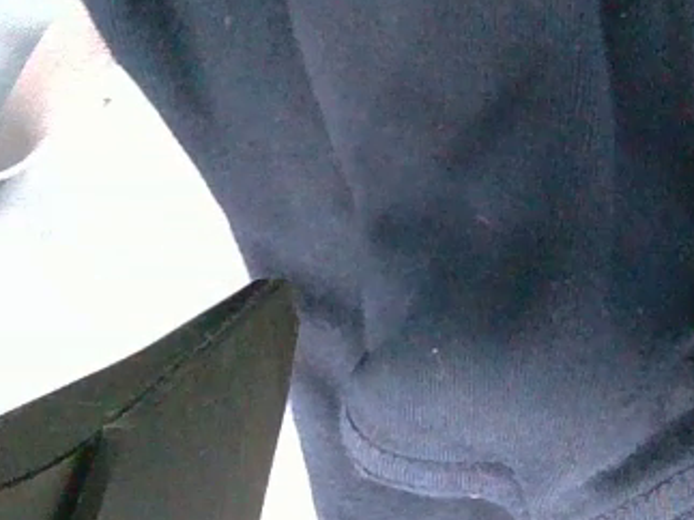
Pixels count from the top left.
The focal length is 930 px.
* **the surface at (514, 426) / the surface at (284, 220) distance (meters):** 0.05
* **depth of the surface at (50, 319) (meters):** 0.19
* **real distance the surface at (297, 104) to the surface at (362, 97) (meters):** 0.02
